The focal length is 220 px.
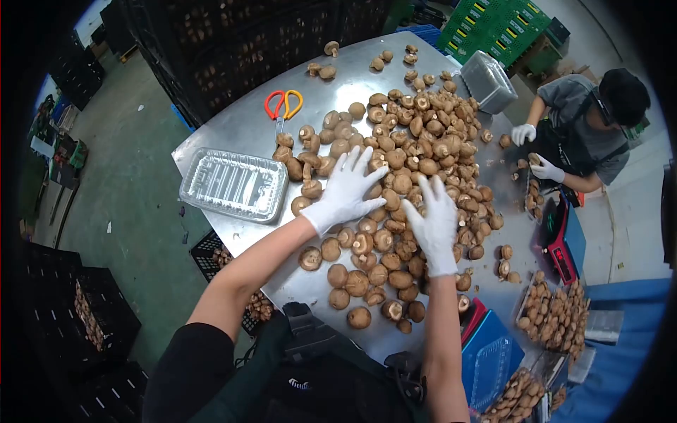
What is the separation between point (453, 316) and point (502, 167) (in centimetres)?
64.5

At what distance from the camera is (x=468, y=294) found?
19.33 inches

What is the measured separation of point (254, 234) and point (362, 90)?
1.644ft

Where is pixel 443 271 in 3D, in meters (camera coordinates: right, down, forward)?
(0.163, 0.100, 0.339)

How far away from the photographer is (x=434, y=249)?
352 mm

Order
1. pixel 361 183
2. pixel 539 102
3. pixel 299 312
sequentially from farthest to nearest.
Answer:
pixel 539 102 > pixel 361 183 > pixel 299 312

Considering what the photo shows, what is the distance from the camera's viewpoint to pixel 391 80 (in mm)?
604

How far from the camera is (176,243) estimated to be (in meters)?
1.03

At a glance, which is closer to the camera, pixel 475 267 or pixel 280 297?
pixel 280 297

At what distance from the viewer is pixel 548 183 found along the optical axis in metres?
0.63

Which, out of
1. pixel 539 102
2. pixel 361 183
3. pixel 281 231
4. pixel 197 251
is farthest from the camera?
pixel 197 251

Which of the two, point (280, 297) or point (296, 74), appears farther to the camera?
point (296, 74)

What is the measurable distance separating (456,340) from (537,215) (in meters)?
0.64

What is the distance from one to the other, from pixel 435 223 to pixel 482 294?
341mm

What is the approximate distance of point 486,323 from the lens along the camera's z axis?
1.232 feet

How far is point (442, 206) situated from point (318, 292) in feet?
1.01

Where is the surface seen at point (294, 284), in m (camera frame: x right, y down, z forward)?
(-0.116, 0.153, 0.438)

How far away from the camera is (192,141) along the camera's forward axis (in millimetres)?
445

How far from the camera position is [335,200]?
0.38 meters

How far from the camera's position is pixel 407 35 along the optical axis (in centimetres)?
68.4

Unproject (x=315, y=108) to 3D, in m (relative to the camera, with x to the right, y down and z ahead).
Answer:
(-0.090, -0.286, 0.535)

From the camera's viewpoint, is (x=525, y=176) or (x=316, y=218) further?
(x=525, y=176)

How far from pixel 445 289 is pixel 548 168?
672 millimetres
